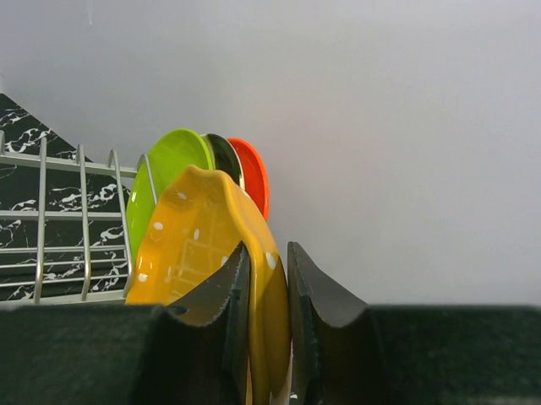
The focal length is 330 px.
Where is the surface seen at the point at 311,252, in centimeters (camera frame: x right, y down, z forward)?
(5.9, 7.3, 51.9)

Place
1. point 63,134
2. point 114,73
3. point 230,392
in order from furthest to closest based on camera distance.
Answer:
point 63,134, point 114,73, point 230,392

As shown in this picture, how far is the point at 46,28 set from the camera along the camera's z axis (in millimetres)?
482

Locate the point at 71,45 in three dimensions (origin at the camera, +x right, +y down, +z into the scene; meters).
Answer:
(-0.297, -0.237, 0.481)

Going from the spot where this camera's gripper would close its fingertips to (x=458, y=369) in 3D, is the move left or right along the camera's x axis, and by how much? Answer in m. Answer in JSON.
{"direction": "right", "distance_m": 0.019}

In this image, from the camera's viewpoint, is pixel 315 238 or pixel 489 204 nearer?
pixel 489 204

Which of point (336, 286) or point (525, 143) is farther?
point (525, 143)

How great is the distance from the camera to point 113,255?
50.0cm

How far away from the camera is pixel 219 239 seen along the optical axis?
0.191 meters

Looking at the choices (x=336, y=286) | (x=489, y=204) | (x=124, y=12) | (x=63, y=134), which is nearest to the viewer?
(x=336, y=286)

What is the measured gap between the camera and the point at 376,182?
417mm

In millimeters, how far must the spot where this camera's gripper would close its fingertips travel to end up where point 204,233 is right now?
68

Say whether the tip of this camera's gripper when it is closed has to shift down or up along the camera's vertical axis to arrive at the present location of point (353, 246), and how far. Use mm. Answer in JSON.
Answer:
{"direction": "down", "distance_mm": 40}

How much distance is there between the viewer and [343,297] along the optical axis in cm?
8.4

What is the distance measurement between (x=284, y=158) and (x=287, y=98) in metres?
0.081

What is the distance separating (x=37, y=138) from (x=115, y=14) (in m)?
0.278

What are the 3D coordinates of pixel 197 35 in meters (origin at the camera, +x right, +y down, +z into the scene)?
(-0.094, -0.210, 0.403)

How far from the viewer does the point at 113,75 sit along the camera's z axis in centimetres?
48.1

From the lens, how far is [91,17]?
44.4 cm

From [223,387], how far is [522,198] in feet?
1.364

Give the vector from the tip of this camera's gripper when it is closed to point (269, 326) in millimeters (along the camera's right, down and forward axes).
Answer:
(0, 22, -36)

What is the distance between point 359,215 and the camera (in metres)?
0.451

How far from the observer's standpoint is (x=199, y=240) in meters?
0.208

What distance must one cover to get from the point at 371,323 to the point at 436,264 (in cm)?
46.8

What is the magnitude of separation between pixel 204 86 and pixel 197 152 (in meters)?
0.172

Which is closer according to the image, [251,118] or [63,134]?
[251,118]

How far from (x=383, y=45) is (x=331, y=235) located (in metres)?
0.258
